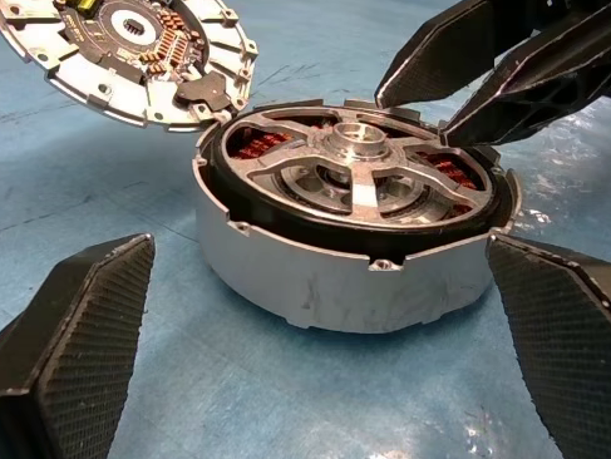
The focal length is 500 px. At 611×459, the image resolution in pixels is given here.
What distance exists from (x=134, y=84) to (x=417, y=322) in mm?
109

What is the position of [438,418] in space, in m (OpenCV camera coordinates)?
(0.031, 0.045, 0.120)

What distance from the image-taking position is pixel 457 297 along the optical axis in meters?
0.132

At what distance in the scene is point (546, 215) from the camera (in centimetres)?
19.9

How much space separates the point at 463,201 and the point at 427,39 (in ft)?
0.206

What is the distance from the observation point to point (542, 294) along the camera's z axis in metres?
0.085

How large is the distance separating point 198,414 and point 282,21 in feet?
1.226

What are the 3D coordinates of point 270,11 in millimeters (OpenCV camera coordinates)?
(-32, -198, 442)

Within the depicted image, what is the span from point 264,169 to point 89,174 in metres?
0.090

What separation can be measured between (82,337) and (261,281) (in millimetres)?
59

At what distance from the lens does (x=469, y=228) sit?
12.3 centimetres

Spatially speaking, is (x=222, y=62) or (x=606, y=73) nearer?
(x=606, y=73)

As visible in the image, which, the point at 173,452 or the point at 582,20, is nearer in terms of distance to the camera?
the point at 173,452

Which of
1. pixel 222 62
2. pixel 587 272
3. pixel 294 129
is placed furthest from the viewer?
pixel 222 62

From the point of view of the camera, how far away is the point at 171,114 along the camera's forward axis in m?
0.152

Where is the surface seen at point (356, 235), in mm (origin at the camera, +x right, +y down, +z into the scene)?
(12, 1, 118)

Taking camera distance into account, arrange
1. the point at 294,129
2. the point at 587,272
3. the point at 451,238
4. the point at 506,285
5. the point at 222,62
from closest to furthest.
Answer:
the point at 587,272
the point at 506,285
the point at 451,238
the point at 294,129
the point at 222,62

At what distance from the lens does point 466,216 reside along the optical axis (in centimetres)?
12.7

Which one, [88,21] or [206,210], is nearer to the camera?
[206,210]

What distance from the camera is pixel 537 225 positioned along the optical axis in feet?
0.634

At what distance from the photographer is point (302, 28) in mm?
404

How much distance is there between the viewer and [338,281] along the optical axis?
0.380 ft

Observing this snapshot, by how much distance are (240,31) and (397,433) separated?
15.6cm
